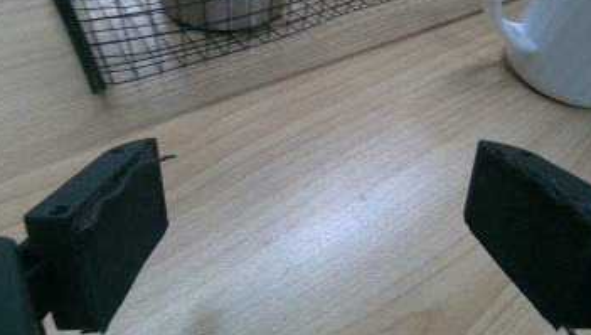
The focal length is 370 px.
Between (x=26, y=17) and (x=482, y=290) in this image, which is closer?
(x=482, y=290)

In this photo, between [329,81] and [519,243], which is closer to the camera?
[519,243]

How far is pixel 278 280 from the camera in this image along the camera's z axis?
144 mm

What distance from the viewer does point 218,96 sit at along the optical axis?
20.1 cm

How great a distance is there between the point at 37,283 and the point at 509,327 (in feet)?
0.51

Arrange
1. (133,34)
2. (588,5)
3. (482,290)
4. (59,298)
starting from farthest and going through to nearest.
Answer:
(133,34) → (588,5) → (482,290) → (59,298)

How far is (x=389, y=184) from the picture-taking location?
176 millimetres

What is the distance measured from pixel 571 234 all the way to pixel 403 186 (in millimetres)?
110

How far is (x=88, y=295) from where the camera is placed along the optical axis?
0.220ft

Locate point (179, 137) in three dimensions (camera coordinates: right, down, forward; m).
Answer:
(-0.058, -0.015, 0.181)

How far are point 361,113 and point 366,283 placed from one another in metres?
0.10

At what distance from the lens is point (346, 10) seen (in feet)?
0.87

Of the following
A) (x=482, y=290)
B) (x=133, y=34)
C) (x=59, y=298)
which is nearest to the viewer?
(x=59, y=298)

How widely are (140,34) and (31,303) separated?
208 mm

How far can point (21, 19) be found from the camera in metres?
0.23

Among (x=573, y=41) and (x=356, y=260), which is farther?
(x=573, y=41)

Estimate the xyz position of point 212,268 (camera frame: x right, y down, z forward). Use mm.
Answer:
(-33, 40, 144)

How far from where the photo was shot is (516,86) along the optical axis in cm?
23.1

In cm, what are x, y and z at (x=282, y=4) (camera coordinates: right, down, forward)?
(-0.9, -11.0, 24.5)

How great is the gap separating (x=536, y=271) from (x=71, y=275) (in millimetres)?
91

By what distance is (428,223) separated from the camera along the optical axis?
0.17 meters

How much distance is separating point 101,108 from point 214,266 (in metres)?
0.11

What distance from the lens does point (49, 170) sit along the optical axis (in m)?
0.16
